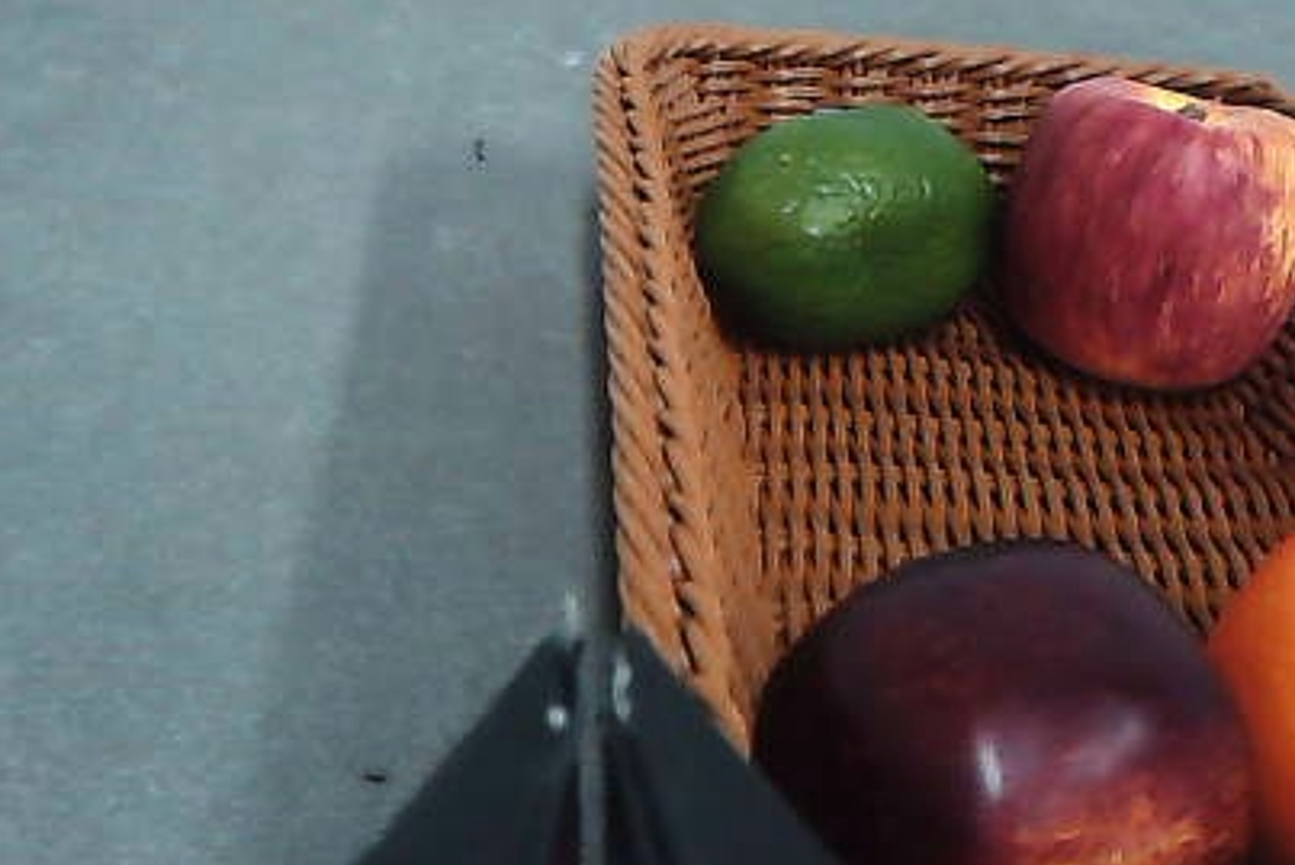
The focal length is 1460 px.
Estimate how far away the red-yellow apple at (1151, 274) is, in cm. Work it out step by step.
Real span ≈ 6.7 cm
Endpoints: (1129, 380), (1189, 97)
Span in pixels = √((1189 − 1129)² + (380 − 97)²) = 289 px
Distance from the camera = focal length × real span / span in pixels = 1460 × 6.7 / 289 = 33.8 cm
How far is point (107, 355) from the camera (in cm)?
35.7
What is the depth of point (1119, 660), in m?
0.200
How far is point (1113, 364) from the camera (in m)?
0.346
